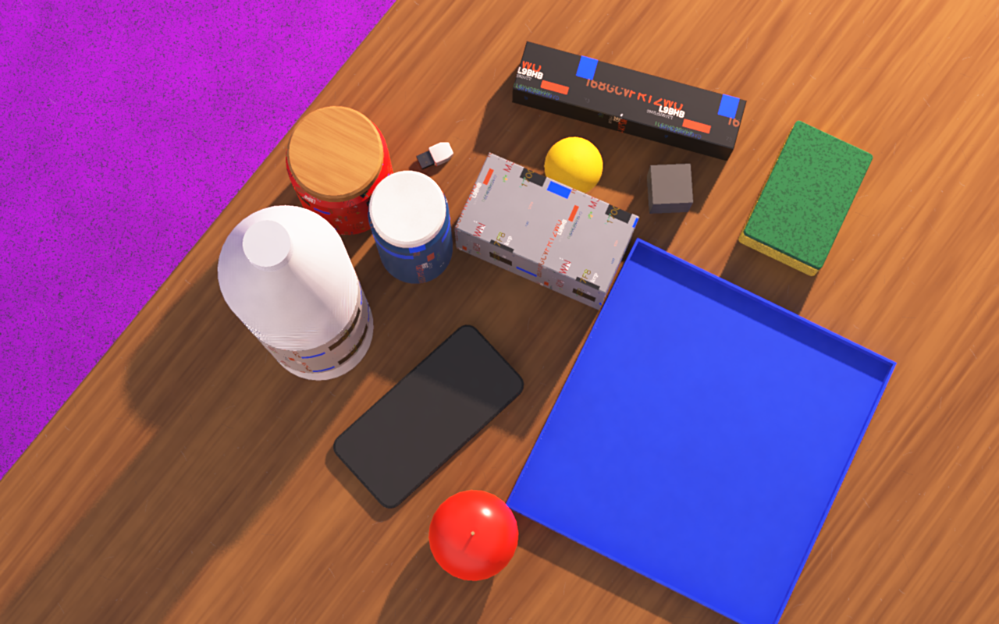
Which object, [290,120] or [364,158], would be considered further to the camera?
[290,120]

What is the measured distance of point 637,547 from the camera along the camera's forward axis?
4.163ft

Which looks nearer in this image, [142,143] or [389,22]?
[389,22]

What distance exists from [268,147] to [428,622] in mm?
921

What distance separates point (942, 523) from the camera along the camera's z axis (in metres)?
1.276

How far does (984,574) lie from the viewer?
1269 millimetres

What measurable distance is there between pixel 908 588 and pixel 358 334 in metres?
0.482

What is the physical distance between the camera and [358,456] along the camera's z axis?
127.6cm

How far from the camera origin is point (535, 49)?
4.287ft

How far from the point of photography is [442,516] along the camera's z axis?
122.3cm

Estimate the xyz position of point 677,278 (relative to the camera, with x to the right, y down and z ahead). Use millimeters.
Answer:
(146, -28, 1308)

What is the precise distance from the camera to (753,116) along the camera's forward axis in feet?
4.385

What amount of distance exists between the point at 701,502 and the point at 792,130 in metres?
0.313

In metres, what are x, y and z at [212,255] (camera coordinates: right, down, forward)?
(-0.237, -0.047, 1.313)

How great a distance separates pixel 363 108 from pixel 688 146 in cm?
27.4

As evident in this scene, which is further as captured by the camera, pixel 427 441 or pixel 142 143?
pixel 142 143

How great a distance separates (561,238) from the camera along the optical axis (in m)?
1.241
